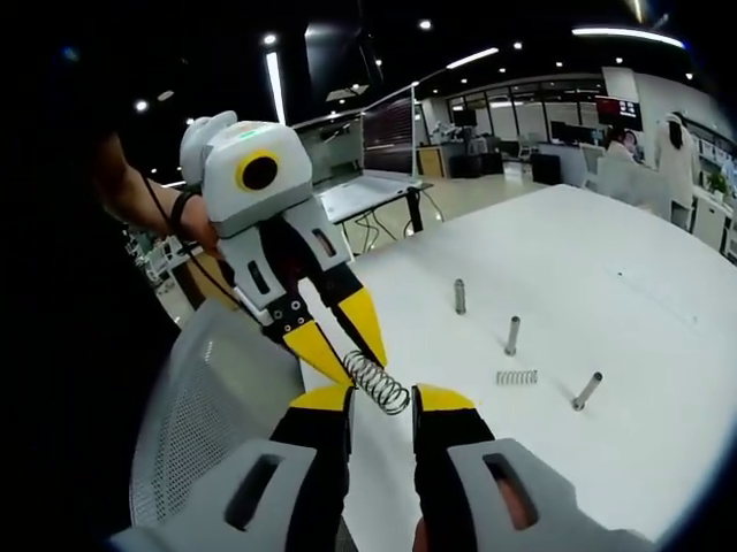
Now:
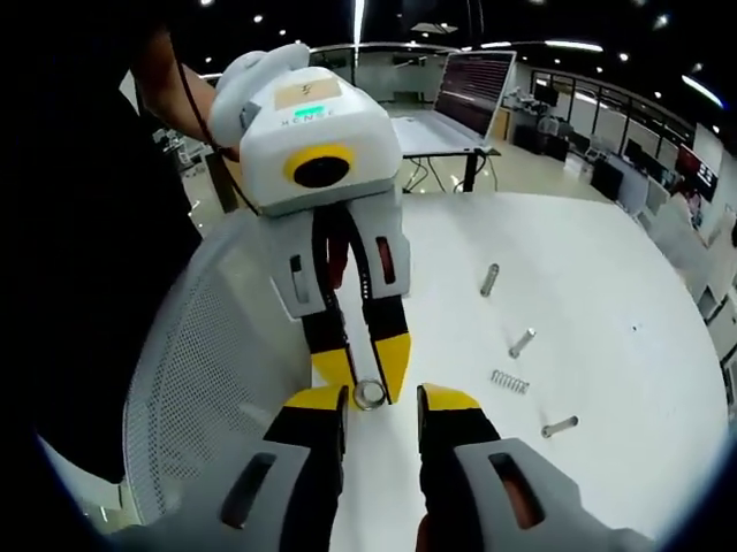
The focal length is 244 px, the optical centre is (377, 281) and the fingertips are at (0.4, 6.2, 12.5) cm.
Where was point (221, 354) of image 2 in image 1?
[219, 434]
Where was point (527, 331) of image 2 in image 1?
[512, 319]
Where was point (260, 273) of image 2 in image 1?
[242, 355]
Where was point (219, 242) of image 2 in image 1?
[197, 330]
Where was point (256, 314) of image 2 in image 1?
[246, 394]
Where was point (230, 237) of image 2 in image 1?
[207, 324]
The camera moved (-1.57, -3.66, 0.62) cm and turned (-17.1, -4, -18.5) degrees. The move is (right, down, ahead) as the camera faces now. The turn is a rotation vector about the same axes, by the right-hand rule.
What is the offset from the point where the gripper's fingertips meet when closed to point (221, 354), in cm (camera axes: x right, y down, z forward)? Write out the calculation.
In image 1: (219, 434)
Lens distortion: too large to triangulate
Depth by eye ~ 21.7 cm
Right of the camera ~ -17.0 cm
Down from the camera ~ 8.0 cm
Offset = (right, down, depth) - fingertips = (-17.0, 8.0, 21.7) - (0.4, 6.2, 12.5) = (-17.4, 1.8, 9.2) cm
Between the fingers? no
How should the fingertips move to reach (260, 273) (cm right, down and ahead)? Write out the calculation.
In image 1: (242, 355)
Lens distortion: too large to triangulate
Depth by eye ~ 29.6 cm
Right of the camera ~ -15.4 cm
Down from the camera ~ -1.1 cm
Offset = (right, down, depth) - fingertips = (-15.4, -1.1, 29.6) - (0.4, 6.2, 12.5) = (-15.8, -7.3, 17.1) cm
Between the fingers? no
